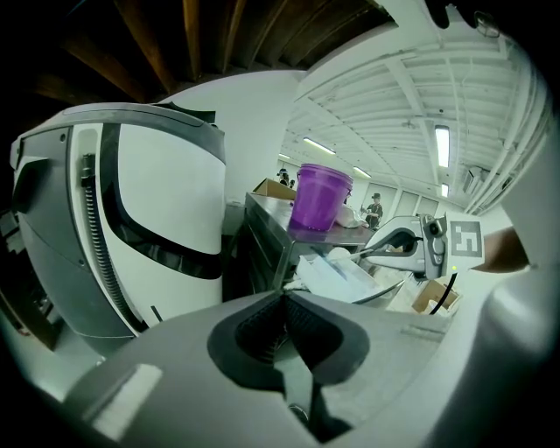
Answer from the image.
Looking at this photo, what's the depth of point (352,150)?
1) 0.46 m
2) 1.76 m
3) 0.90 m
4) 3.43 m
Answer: 4
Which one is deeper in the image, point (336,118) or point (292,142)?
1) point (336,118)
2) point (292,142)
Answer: 2
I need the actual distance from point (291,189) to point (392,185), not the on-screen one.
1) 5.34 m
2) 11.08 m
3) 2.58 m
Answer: 1
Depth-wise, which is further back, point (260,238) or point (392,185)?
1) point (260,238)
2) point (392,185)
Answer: 2
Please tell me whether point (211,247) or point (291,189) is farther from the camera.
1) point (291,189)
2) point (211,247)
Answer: 1
